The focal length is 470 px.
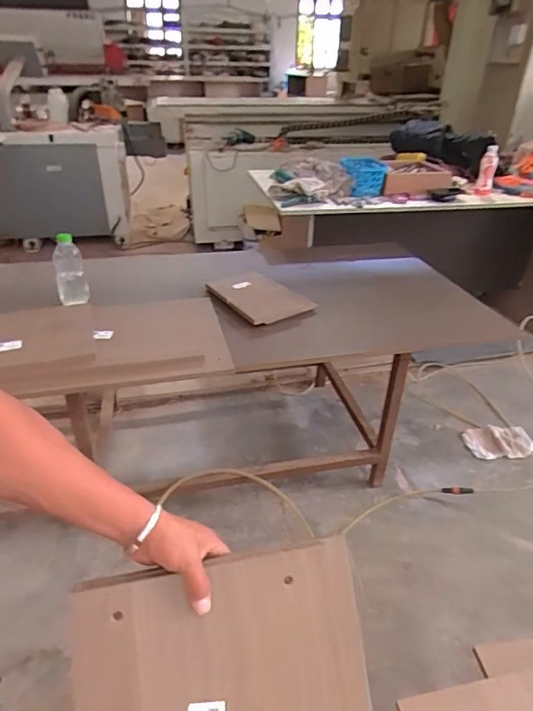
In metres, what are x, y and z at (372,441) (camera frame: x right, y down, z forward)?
(0.386, 0.313, 1.697)

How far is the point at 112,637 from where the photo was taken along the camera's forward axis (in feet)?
1.711

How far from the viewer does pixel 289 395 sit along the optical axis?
2057 mm

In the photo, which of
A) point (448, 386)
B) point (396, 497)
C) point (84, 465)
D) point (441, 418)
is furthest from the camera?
point (448, 386)

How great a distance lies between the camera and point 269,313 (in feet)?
4.484

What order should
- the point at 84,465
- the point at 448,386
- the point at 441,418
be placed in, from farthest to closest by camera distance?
1. the point at 448,386
2. the point at 441,418
3. the point at 84,465

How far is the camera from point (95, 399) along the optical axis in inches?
77.21

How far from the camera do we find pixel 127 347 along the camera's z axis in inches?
47.78

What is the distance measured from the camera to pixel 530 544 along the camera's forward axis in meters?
1.459

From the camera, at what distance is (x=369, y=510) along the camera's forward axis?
1.569 m

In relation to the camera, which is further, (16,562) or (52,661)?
(16,562)

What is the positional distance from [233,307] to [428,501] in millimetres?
942

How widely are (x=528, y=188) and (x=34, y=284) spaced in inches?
83.27

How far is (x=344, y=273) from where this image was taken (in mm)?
1722

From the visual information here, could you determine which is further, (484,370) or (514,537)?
(484,370)

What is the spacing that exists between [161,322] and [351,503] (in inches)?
34.80

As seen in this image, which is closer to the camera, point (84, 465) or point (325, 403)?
point (84, 465)

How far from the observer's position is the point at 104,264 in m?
1.616

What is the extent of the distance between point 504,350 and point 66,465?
228.4 centimetres

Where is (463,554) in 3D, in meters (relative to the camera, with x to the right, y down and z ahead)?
(0.613, 0.618, 1.454)

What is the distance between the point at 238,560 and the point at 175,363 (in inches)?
25.27

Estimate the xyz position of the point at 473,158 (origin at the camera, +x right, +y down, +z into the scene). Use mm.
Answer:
(976, -929, 2203)

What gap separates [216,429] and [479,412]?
1153mm
